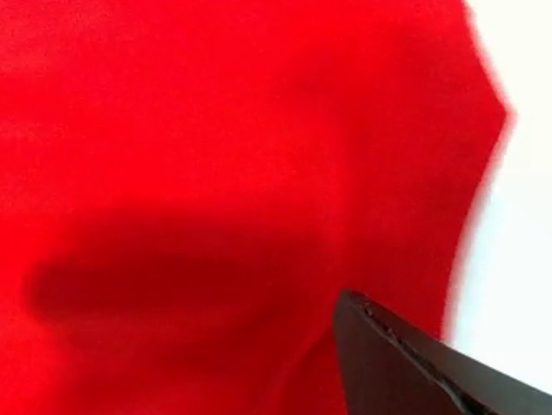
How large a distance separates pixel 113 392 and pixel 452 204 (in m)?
0.10

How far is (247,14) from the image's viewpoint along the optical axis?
158 mm

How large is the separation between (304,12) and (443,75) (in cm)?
3.8

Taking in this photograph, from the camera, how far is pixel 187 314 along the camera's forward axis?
169mm

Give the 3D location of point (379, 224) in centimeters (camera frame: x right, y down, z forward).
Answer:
(2.6, 0.4, 17.1)

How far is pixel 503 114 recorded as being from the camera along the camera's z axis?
171 mm

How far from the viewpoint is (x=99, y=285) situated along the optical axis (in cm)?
16.5

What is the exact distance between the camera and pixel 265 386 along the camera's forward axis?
174mm

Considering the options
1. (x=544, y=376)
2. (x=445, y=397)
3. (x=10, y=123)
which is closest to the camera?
(x=445, y=397)

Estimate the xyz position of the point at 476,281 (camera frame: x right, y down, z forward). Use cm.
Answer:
(5.3, 2.0, 18.1)

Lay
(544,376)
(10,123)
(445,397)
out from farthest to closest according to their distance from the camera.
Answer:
1. (544,376)
2. (10,123)
3. (445,397)

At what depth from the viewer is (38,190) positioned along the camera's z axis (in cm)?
15.8

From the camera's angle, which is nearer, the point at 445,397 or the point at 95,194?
the point at 445,397

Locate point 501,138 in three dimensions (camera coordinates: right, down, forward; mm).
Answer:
(56, -17, 172)

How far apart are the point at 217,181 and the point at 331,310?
0.04 m

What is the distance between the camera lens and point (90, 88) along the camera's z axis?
6.11 inches

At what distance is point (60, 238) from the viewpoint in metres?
0.16

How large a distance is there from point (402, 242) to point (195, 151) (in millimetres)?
58

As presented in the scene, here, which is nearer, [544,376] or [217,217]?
[217,217]

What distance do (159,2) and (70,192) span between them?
0.05m

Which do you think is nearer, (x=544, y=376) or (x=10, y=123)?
(x=10, y=123)

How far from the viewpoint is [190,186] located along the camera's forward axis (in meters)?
0.16

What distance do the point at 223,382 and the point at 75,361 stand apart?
4.0 centimetres
